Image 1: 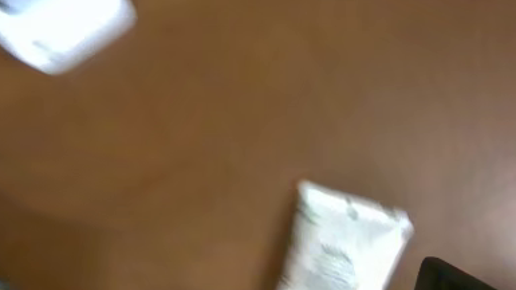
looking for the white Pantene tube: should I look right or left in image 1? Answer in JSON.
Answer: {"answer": "right"}
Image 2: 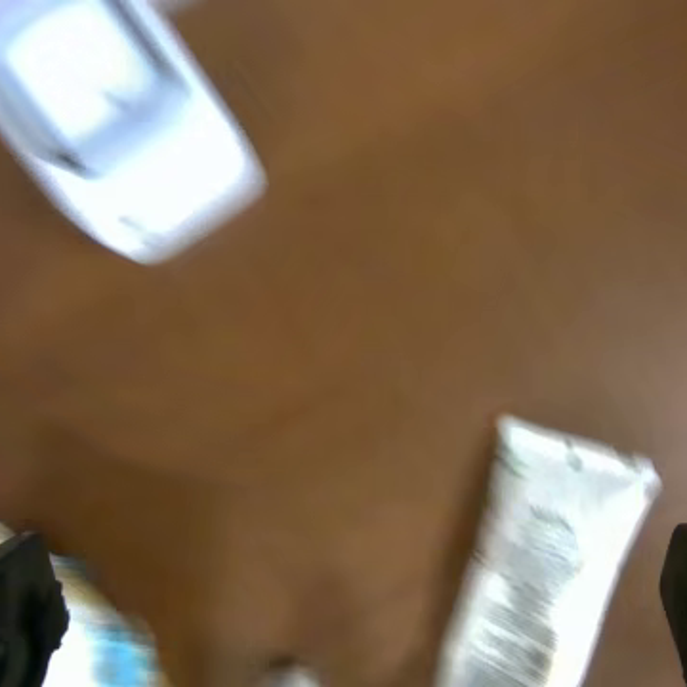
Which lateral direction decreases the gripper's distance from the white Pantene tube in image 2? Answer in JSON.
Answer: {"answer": "right"}
